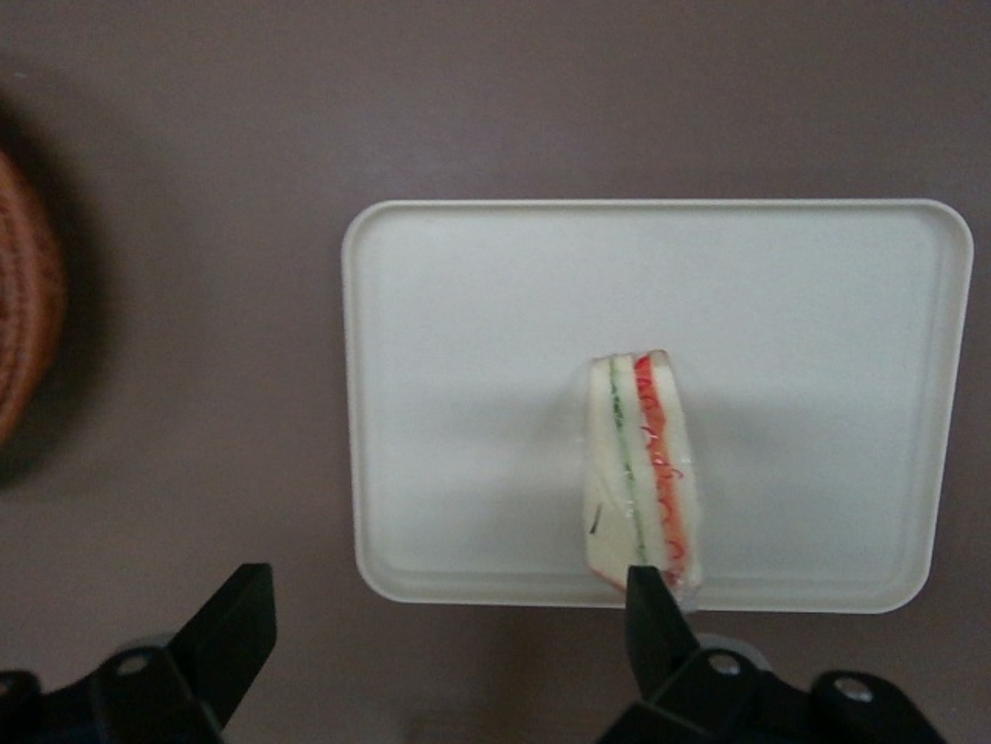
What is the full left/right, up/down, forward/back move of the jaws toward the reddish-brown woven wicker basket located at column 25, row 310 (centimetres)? left by 25.6 centimetres, then up by 6.1 centimetres, then forward by 19.0 centimetres
